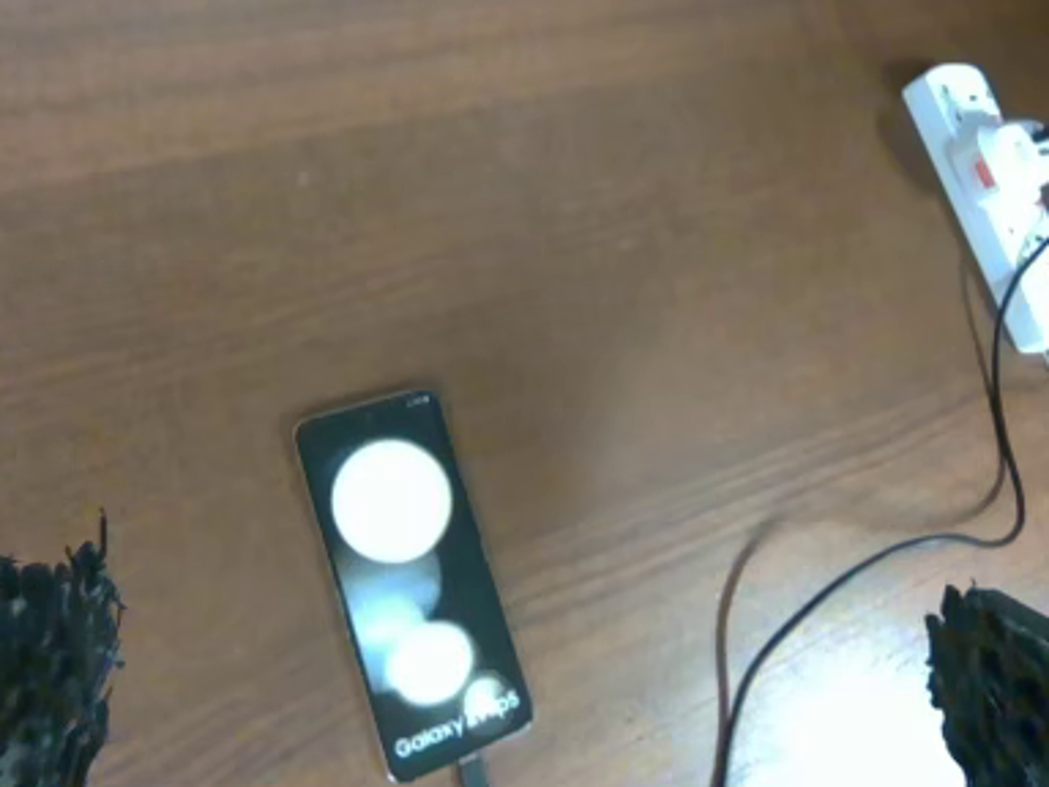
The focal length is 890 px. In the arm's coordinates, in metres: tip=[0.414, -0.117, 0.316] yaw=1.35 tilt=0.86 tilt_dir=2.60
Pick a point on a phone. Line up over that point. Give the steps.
Phone: at (446, 692)
Spot straight below the gripper: (276, 632)
Error right in the picture ~ 0.077 m
Error up in the picture ~ -0.024 m
Picture right, in the arm's axes = (cos(yaw), sin(yaw)) = (cos(1.35), sin(1.35)) = (0.219, 0.976)
Picture up, in the arm's axes = (-sin(yaw), cos(yaw)) = (-0.976, 0.219)
Move = error right * picture right + error up * picture up = 0.077 * (0.219, 0.976) + (-0.024) * (-0.976, 0.219) = (0.040, 0.070) m
New position = tip + move = (0.414, -0.117) + (0.040, 0.070) = (0.454, -0.047) m
Length of the move = sqrt(0.040**2 + 0.070**2) = 0.081 m
Lined up to begin with (within 0.02 m)? 0.081 >= 0.02, so no
